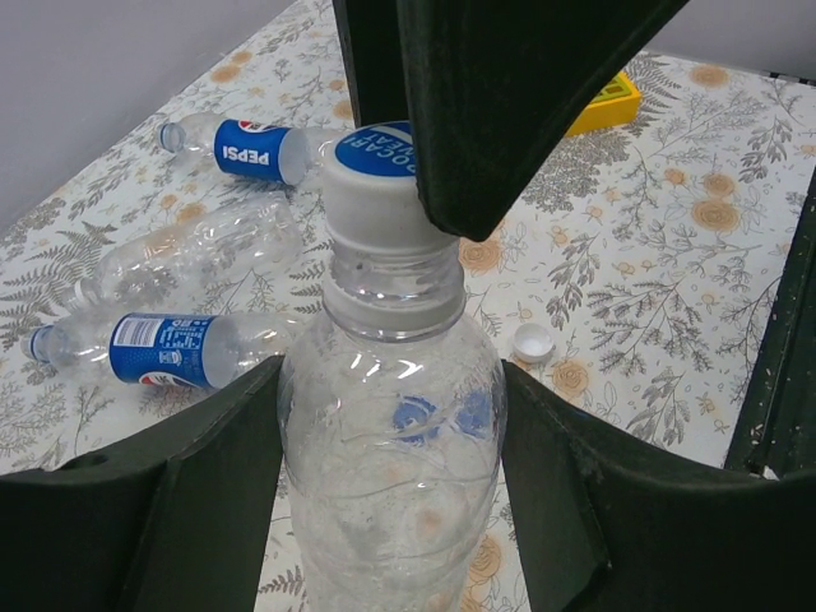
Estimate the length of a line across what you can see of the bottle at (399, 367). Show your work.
True size ~ 5.5 cm
Edge pixels: (283, 367), (501, 367)
Size in the image = 501 - 283 = 218 px
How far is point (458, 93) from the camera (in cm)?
7.3
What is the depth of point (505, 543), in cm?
32.6
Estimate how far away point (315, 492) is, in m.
0.123
